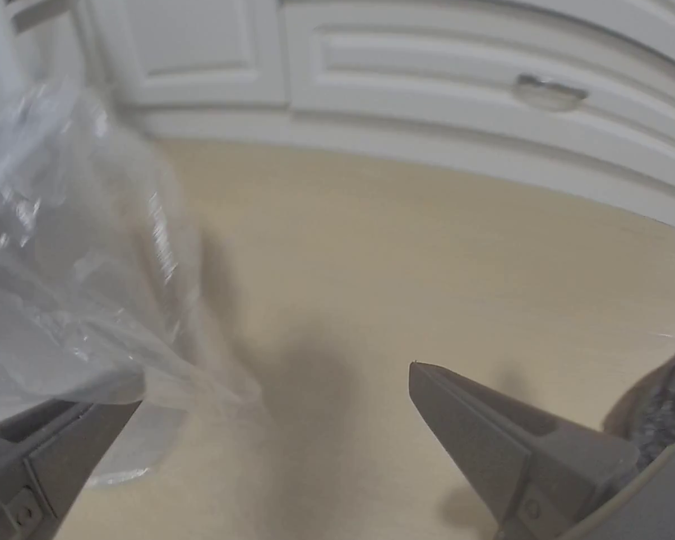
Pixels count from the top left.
Query: Identify whichever of point 419,33 and point 304,429 lies farther from the camera.
Result: point 419,33
Query: What's the camera's distance to point 282,57?
Result: 38 centimetres, roughly.
Query: Let me know whether point 398,187 is farther from the camera than 30 centimetres.
Result: yep
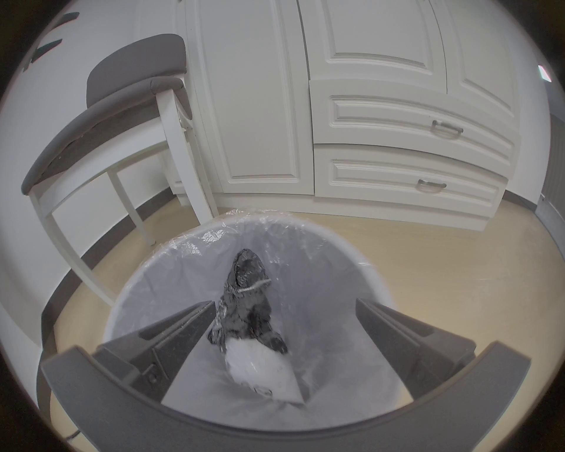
Query: Identify whichever of point 243,131 and point 253,239 lies farther from the camera.
Result: point 243,131
Query: What's the camera's distance to point 299,247?
Result: 15 centimetres, roughly.
Query: Let me know whether point 229,251 is farther from the camera than 40 centimetres.
Result: nope
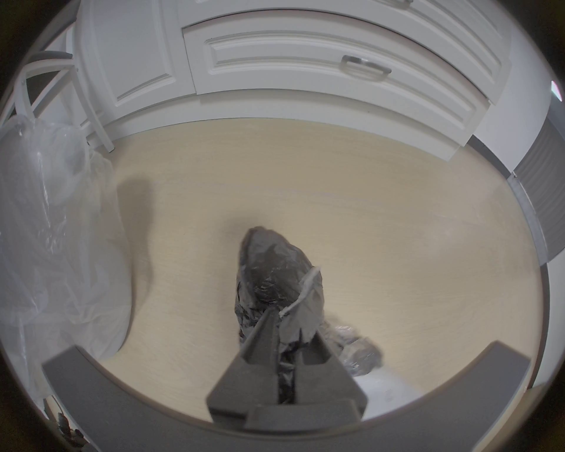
Query: What's the camera's distance to point 374,228?
Result: 20 centimetres, roughly.
Query: Let me know whether point 381,189 is farther from the camera than 20 centimetres.
Result: yep
